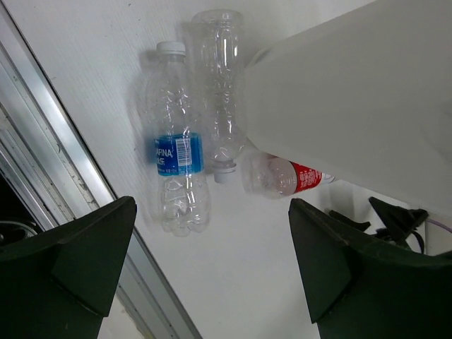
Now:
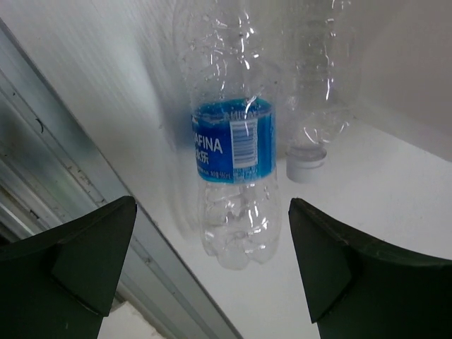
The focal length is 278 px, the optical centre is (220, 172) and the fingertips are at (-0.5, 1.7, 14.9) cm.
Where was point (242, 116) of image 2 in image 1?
[182, 137]
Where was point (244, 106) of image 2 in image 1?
[183, 132]
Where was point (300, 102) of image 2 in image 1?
[215, 133]
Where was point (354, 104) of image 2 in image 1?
[245, 134]
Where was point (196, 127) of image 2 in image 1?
[157, 144]
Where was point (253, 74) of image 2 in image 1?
[187, 116]
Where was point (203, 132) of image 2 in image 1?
[161, 147]
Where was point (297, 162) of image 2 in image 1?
[219, 169]
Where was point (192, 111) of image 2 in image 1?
[155, 137]
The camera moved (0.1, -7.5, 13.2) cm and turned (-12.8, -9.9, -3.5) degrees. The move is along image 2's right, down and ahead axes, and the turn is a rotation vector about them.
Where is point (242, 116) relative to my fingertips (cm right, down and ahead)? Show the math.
In image 1: (182, 137)
Lens distortion: small
Without the rotation = (182, 137) rotated by (12.8, 9.9, 3.5) degrees = (234, 70)
Shift in y = 70 − 116 = -46 px
Pixels from centre = 70 − 172 = -102 px
Depth = (focal length × move down − pixels from centre × move ahead) / shift = (278 × (-7.5) − (-102) × 13.2) / (-46) = (-2085 − (-1346.4)) / (-46) = -738.6 / (-46) = 16.1 cm
Right of the camera = (x − centre x) × depth / focal length = (242 − 220) × 16.1 / 278 = 1.3 cm
Down from the camera = (y − centre y) × depth / focal length = (116 − 172) × 16.1 / 278 = -3.2 cm
Offset = (right, down, depth) − fingertips = (1.3, -3.2, 16.1) − (-0.5, 1.7, 14.9) = (1.8, -4.9, 1.2) cm
Would closing now pinch that exact spot? no
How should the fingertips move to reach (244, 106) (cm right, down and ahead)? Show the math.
In image 1: (183, 132)
Lens distortion: small
Without the rotation = (183, 132) rotated by (12.8, 9.9, 3.5) degrees = (235, 65)
Shift in y = 65 − 106 = -41 px
Pixels from centre = 65 − 172 = -107 px
Depth = (focal length × move down − pixels from centre × move ahead) / shift = (278 × (-7.5) − (-107) × 13.2) / (-41) = (-2085 − (-1412.4)) / (-41) = -672.6 / (-41) = 16.4 cm
Right of the camera = (x − centre x) × depth / focal length = (244 − 220) × 16.4 / 278 = 1.4 cm
Down from the camera = (y − centre y) × depth / focal length = (106 − 172) × 16.4 / 278 = -3.9 cm
Offset = (right, down, depth) − fingertips = (1.4, -3.9, 16.4) − (-0.5, 1.7, 14.9) = (1.9, -5.6, 1.5) cm
Would closing now pinch that exact spot? no
